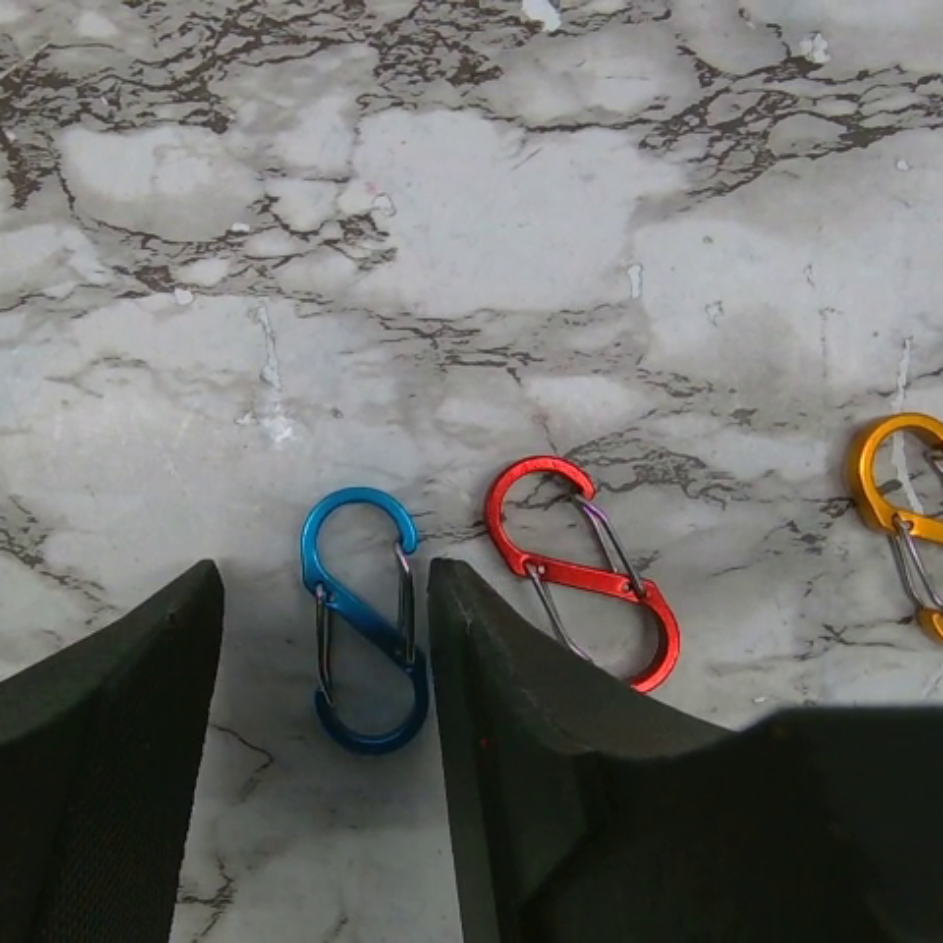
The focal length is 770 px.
- If this image were mirrored left-to-right, would the red carabiner @ (627, 588) then be to the left or right of the blue carabiner @ (397, 643)?
A) left
B) right
- A) left
- Moving the red carabiner @ (627, 588) the least distance sideways to touch a side border, which border, left or right, would it touch?
A) right
B) left
- A) right
